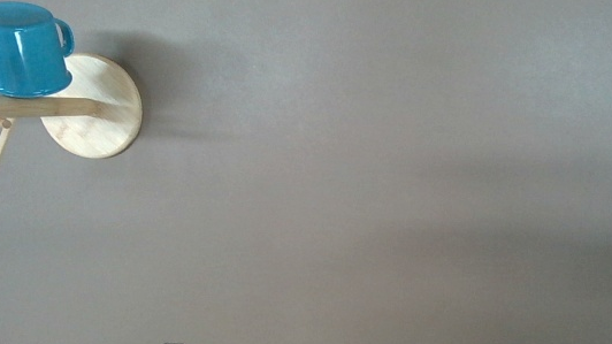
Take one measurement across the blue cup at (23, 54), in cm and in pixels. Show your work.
Physical size: about 9.1 cm
Edge pixels: (23, 2), (23, 97)
Size in the image = 97 - 2 = 95 px
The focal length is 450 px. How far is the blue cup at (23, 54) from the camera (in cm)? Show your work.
Depth = focal length * physical size / size in the image = 450 * 9.1 / 95 = 43.1 cm
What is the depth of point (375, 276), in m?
0.614
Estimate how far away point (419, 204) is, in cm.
59.0
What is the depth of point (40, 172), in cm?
59.5
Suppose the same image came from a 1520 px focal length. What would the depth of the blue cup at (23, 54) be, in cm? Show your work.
Depth = focal length * physical size / size in the image = 1520 * 9.1 / 95 = 145.6 cm
